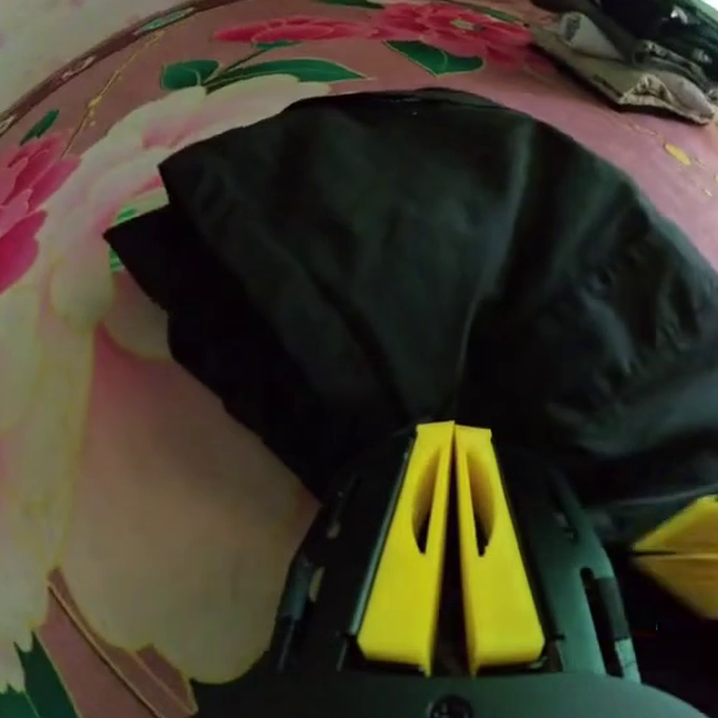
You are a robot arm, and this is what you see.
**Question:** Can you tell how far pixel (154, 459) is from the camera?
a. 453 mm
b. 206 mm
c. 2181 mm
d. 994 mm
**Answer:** b

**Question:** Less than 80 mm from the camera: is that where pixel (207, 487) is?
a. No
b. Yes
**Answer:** a

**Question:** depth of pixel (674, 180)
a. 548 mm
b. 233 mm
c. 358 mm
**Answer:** c

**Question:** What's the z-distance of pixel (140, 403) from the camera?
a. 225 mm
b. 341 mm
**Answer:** a

